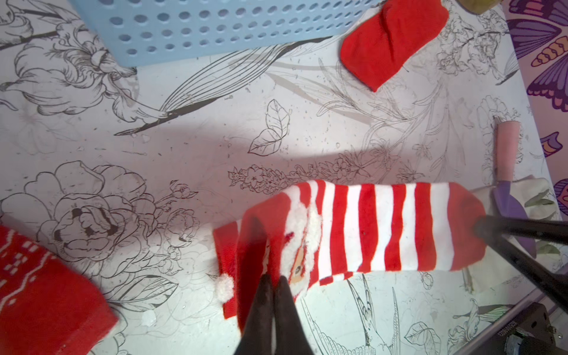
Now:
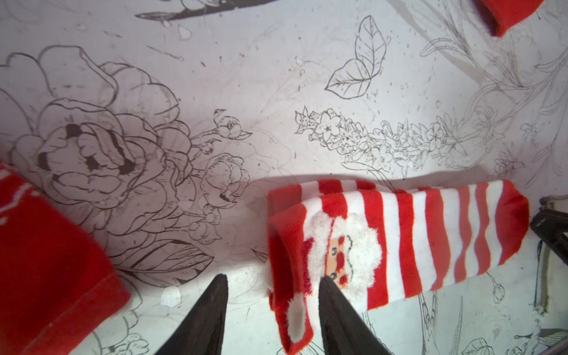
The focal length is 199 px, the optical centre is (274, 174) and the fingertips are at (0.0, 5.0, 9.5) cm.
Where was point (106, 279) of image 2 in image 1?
[100, 309]
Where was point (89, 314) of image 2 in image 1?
[89, 336]
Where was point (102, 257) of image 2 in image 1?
[97, 295]
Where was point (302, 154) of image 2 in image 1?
[237, 199]
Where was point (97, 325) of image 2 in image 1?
[95, 344]
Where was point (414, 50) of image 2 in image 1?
[311, 113]
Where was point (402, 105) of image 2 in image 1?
[309, 151]
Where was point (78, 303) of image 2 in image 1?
[81, 329]
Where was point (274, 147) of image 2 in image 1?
[215, 198]
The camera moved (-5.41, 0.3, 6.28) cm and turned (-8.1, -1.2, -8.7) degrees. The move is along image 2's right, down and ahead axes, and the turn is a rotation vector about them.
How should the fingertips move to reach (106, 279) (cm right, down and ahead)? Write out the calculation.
Match in image 1: (100, 309)
Lens distortion: small, but non-square pixels can throw off triangulation
Depth by eye ≈ 10.1 cm
Right of the camera ≈ -8.5 cm
Down from the camera ≈ 5.0 cm
From the fingertips = (right, down, depth) - fingertips = (-8.5, 5.0, 10.1) - (0.0, 5.0, 9.5) = (-8.5, 0.0, 0.6) cm
Between the fingers? no
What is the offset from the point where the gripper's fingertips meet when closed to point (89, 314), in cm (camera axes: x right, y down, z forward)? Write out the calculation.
Match in image 1: (89, 336)
Lens distortion: small
Without the rotation = (89, 336) rotated by (8.1, 1.2, 8.7) degrees = (94, 266)
Parallax in y = 266 - 314 = -48 px
Pixels from centre = 266 - 174 = 92 px
Depth = (focal length × move down - pixels from centre × move ahead) / parallax = (199 × 0.3 - 92 × 6.28) / (-48) = (59.7 - 577.76) / (-48) = -518.06 / (-48) = 10.8 cm
Right of the camera ≈ -10.0 cm
Down from the camera ≈ 7.2 cm
From the fingertips = (right, down, depth) - fingertips = (-10.0, 7.2, 10.8) - (0.0, 5.0, 9.5) = (-10.0, 2.2, 1.3) cm
Between the fingers? no
